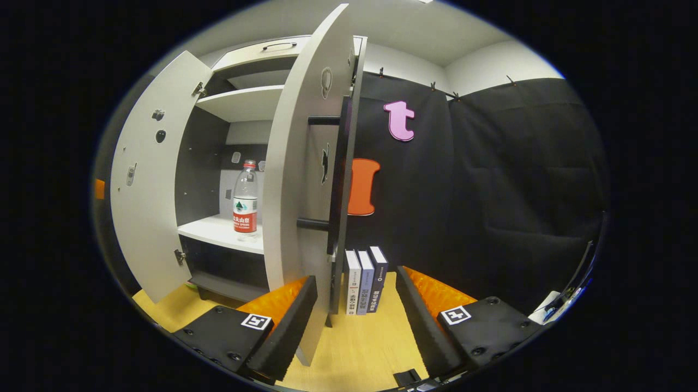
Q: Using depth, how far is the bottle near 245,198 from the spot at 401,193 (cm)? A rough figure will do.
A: about 74 centimetres
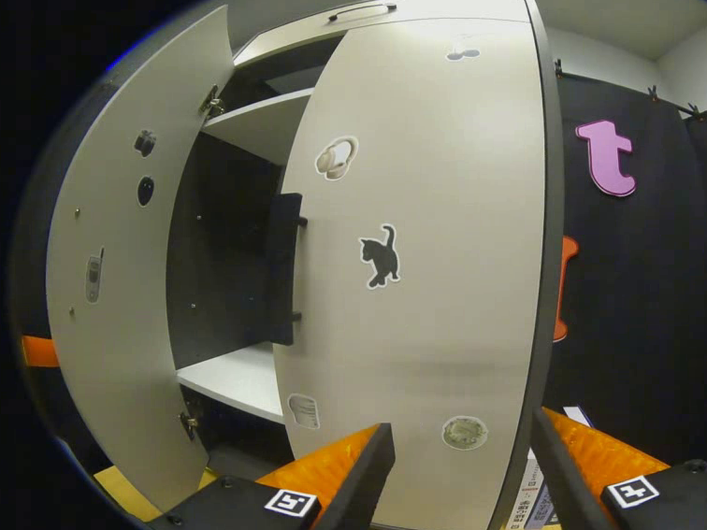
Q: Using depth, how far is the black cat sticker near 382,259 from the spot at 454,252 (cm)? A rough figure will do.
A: about 6 centimetres
